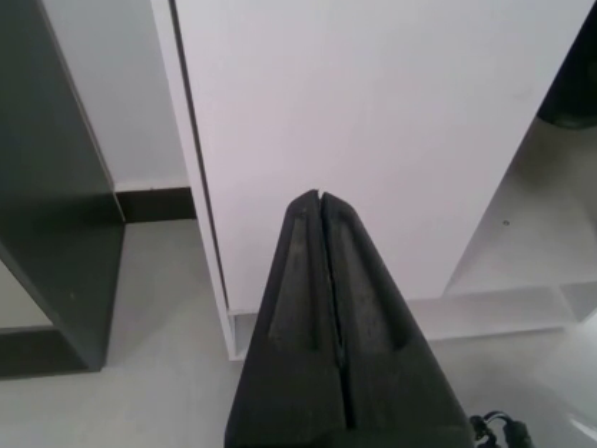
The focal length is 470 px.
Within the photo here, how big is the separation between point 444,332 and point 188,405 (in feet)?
1.10

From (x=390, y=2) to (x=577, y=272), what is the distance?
0.42 metres

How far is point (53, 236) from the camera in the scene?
1.552 feet

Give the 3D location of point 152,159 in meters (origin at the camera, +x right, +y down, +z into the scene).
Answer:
(-0.207, -0.091, 0.654)

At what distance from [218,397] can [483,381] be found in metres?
0.33

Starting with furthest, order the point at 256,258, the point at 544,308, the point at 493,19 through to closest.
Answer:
the point at 544,308 → the point at 256,258 → the point at 493,19

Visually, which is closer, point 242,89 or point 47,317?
point 242,89

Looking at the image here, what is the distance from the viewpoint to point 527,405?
0.58 m

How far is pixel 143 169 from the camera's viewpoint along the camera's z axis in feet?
2.19

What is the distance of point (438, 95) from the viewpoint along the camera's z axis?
322 mm

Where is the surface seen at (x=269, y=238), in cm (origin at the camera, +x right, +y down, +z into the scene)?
(-2.6, 1.3, 41.6)

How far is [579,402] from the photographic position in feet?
1.92

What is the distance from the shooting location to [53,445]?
0.52m

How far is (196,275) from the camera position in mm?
672

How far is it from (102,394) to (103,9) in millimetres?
443

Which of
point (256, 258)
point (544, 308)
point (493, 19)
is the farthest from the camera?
point (544, 308)

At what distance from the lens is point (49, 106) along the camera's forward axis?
48.6cm

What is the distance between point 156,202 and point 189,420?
32.3cm

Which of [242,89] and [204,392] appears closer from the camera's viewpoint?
[242,89]

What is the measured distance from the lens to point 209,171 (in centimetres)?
34.7

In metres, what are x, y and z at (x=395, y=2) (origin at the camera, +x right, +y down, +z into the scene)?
(0.055, -0.125, 0.266)

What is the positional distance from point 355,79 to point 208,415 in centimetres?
42.7

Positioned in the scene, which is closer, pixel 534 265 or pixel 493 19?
pixel 493 19
